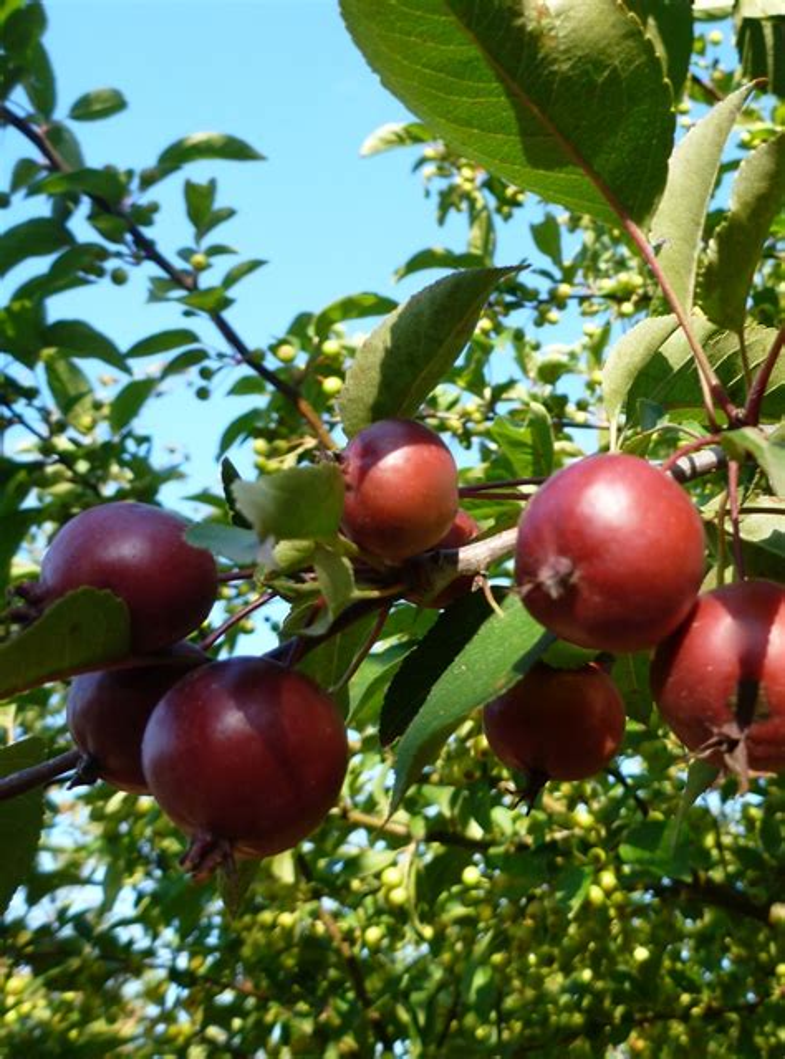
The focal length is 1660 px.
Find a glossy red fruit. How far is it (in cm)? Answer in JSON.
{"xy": [244, 758], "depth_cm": 26.4}
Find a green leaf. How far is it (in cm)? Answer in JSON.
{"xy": [693, 196], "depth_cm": 31.9}
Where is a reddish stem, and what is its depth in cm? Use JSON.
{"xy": [234, 621], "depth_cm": 30.4}
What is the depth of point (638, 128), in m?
0.302
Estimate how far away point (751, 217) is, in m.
0.294
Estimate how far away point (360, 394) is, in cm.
31.0
